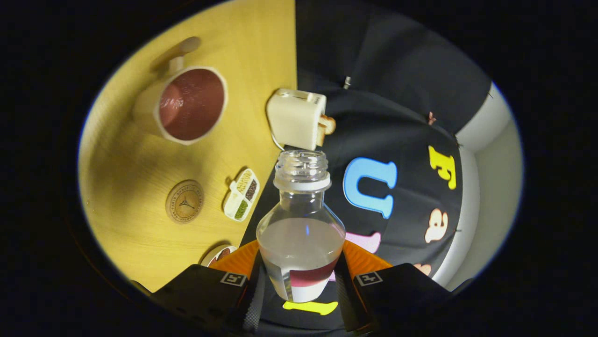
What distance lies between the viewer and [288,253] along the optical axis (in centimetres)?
8.0

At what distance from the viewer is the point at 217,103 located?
12.5cm

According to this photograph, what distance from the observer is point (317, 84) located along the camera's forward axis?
88.4 cm

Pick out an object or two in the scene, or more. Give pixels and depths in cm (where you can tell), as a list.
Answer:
- yellow wooden table (126, 154)
- round wooden coaster (184, 201): 19.6 cm
- cream toaster-like box (295, 119): 39.9 cm
- white cup (187, 105): 12.6 cm
- clear plastic bottle (301, 234)

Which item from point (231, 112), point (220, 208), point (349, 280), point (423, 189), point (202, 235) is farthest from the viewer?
point (423, 189)

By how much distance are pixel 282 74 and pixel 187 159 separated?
498 mm

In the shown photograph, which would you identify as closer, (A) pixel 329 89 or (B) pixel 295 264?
(B) pixel 295 264

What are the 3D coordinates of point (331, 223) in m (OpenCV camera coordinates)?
(0.019, 0.036, 0.093)

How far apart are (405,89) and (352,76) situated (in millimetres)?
396

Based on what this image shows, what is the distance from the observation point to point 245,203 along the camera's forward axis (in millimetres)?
403

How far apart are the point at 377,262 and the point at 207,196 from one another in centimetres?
30.5

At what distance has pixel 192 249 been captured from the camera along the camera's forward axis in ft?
0.683

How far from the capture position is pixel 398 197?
66.8 centimetres

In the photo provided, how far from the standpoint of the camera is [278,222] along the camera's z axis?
3.58 inches

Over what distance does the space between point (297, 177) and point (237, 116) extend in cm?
31.1

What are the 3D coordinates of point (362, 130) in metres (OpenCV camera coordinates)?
(0.338, -0.286, 0.791)

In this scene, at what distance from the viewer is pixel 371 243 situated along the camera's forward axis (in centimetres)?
58.9

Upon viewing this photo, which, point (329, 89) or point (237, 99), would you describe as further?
point (329, 89)
